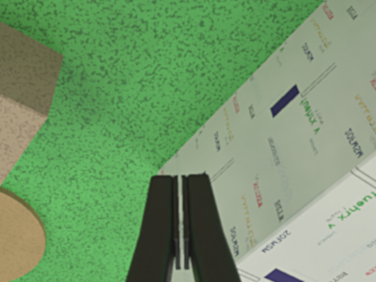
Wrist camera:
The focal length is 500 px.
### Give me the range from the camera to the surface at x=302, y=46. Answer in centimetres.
22.0 cm

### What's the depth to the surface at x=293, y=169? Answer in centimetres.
18.7 cm

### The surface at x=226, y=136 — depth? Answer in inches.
9.4 in

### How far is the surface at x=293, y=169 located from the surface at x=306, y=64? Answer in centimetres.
5.0 cm

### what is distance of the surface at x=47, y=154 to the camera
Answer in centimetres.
27.0 cm

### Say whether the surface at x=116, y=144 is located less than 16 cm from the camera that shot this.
no

